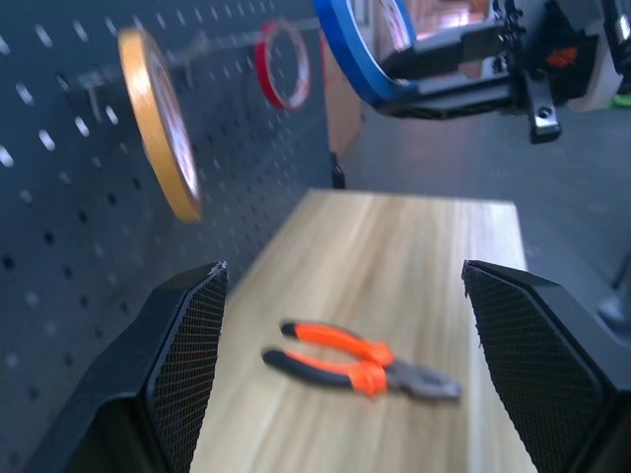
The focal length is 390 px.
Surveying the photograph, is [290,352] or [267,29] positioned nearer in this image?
[290,352]

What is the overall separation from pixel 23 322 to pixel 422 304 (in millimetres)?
295

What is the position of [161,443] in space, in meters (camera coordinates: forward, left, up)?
(0.061, 0.025, -0.033)

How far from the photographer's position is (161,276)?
0.284m

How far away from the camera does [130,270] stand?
254 millimetres

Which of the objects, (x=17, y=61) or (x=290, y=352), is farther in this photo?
(x=290, y=352)

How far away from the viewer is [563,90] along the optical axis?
196 millimetres

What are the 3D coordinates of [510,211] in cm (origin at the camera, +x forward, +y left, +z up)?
(47.5, -23.9, 3.3)

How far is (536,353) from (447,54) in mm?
203

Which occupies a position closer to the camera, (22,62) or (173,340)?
(173,340)

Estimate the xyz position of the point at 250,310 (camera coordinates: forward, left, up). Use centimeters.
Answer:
(36.7, 6.1, -6.9)

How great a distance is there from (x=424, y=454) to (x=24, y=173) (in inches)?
10.85

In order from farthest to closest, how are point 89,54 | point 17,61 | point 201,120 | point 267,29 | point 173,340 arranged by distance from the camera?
point 267,29, point 201,120, point 89,54, point 17,61, point 173,340

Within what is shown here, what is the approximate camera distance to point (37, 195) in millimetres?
189

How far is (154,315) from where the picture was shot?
0.234ft

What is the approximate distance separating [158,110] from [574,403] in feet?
0.473

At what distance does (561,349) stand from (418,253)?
36.4 centimetres

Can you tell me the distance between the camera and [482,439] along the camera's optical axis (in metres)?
0.253

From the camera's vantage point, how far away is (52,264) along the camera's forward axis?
202 mm

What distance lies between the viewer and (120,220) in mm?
240

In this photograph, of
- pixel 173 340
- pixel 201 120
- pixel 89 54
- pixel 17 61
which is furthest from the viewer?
pixel 201 120

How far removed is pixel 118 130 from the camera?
0.227 m

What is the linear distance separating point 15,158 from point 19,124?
15 mm
